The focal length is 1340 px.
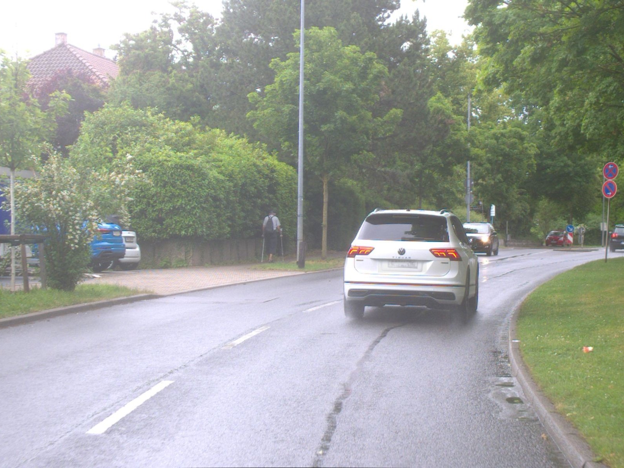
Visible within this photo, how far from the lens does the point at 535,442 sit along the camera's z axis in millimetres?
9346

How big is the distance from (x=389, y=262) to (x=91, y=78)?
3796cm

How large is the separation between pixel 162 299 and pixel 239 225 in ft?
54.4

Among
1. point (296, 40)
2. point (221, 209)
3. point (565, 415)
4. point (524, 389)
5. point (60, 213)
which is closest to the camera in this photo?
point (565, 415)

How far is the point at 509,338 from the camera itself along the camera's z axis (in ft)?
57.2

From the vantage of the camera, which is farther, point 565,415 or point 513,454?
point 565,415

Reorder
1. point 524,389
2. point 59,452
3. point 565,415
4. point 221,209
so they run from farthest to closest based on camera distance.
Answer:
point 221,209 → point 524,389 → point 565,415 → point 59,452

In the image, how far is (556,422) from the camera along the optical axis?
9.78m

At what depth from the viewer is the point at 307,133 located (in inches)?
1643

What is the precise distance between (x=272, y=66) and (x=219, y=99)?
7203 mm

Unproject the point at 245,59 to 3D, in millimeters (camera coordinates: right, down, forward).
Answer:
(-2845, -7389, 56738)

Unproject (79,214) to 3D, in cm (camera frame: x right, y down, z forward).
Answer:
(-381, -32, 2188)

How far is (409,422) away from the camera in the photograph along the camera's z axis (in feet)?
32.8

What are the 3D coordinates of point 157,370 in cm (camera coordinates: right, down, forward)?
(-147, 129, 1269)

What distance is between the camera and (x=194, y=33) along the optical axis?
2232 inches

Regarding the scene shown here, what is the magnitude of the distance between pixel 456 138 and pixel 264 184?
39.1 ft

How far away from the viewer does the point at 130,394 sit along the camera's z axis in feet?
36.6

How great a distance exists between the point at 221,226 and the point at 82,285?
50.6 ft

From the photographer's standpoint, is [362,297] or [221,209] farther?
[221,209]

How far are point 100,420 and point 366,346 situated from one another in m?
6.41

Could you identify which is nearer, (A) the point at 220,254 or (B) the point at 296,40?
(A) the point at 220,254

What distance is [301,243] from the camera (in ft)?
154

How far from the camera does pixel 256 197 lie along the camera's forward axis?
4156 cm
